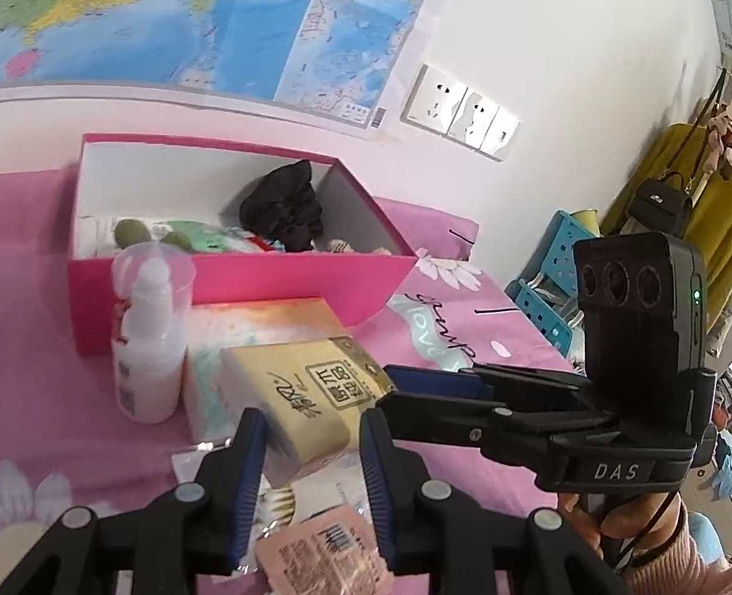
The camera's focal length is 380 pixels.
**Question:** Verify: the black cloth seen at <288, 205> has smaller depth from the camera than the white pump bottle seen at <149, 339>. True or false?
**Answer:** False

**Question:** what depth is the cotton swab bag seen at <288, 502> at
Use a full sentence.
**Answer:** The cotton swab bag seen at <288, 502> lies at roughly 192 millimeters from the camera.

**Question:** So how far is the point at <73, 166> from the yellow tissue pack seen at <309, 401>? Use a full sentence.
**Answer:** The straight-line distance between the point at <73, 166> and the yellow tissue pack seen at <309, 401> is 355 millimeters.

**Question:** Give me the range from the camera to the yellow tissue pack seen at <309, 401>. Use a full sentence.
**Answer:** From the lens, the yellow tissue pack seen at <309, 401> is about 107 millimeters away.

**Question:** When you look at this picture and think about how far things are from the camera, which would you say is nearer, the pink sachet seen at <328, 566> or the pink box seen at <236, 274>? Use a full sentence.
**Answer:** Of the pink sachet seen at <328, 566> and the pink box seen at <236, 274>, the camera is closer to the pink sachet.

